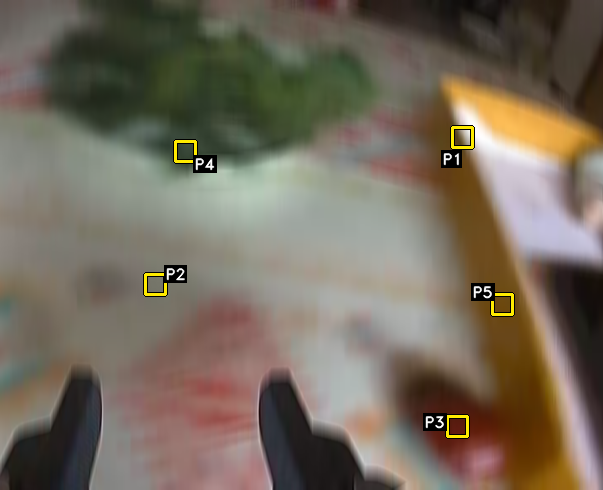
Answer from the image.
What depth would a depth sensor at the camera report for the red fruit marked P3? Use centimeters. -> 17.5 cm
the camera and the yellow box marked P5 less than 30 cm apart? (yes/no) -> yes
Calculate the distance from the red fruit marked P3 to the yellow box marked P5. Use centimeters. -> 7.5 cm
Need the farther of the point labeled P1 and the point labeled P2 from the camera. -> the point labeled P1
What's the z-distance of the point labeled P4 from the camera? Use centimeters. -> 22.8 cm
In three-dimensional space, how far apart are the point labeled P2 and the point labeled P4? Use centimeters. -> 6.3 cm
